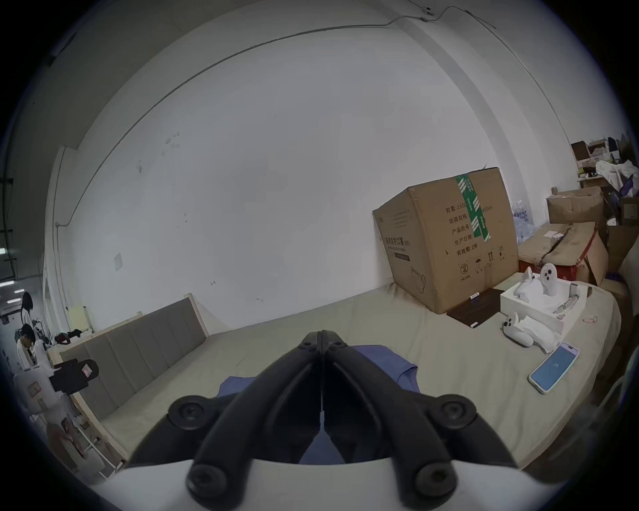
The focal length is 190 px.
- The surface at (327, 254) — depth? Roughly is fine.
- It's about 1.2 m away.
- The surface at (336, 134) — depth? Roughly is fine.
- Somewhere near 1.1 m.
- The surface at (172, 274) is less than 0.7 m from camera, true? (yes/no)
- no
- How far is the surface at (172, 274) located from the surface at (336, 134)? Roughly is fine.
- Around 1.7 m.
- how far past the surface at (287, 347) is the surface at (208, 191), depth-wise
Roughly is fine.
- Around 0.4 m deeper.
